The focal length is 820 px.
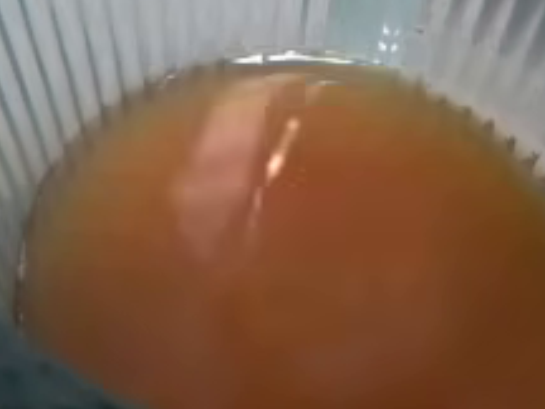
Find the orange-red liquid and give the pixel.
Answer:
(316, 276)

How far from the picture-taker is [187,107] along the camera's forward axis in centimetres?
12.9

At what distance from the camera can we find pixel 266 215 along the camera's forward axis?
120 mm

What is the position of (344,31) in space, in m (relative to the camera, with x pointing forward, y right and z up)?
(0.136, 0.012, 0.028)

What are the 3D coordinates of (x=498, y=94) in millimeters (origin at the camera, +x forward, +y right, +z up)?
(130, 35, 17)

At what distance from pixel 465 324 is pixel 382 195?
23 mm

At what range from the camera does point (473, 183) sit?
0.411 ft

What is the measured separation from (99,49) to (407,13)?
0.161 feet

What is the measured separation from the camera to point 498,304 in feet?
0.373

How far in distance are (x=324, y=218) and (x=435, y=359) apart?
2.6 centimetres

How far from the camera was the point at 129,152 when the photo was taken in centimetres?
12.3

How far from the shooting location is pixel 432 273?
116 millimetres

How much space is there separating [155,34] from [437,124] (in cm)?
4.7

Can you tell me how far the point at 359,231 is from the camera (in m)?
0.120

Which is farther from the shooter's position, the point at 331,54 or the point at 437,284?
the point at 331,54

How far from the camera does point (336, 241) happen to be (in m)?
0.119
